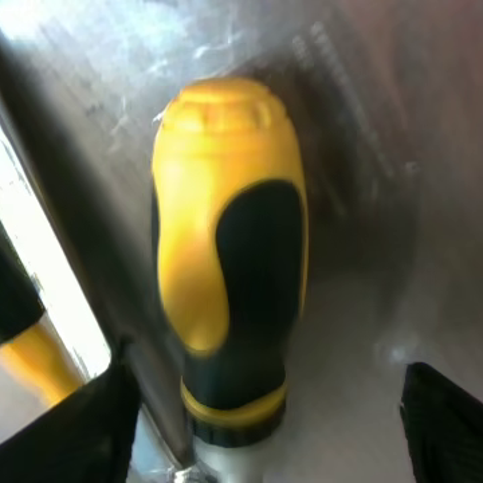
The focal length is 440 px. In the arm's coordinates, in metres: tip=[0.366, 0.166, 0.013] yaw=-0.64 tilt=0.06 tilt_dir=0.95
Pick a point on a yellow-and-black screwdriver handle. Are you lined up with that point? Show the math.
Yellow-and-black screwdriver handle: pixel (227, 172)
Going straight down, the gripper lands at: (266, 399)
Offset right in the image ~ -0.006 m
Offset up in the image ~ 0.050 m
Image right, in the arm's axes = (cos(yaw), sin(yaw)) = (cos(-0.64), sin(-0.64)) = (0.802, -0.597)
Image up, in the arm's axes = (-sin(yaw), cos(yaw)) = (0.597, 0.802)
Move = offset right * image right + offset up * image up = -0.006 * (0.802, -0.597) + 0.050 * (0.597, 0.802) = (0.025, 0.044) m
Goal = tip + move = (0.366, 0.166) + (0.025, 0.044) = (0.391, 0.210) m
Length of the move = sqrt(0.025**2 + 0.044**2) = 0.051 m
Lined up (within 0.02 m)? 0.051 >= 0.02, so no
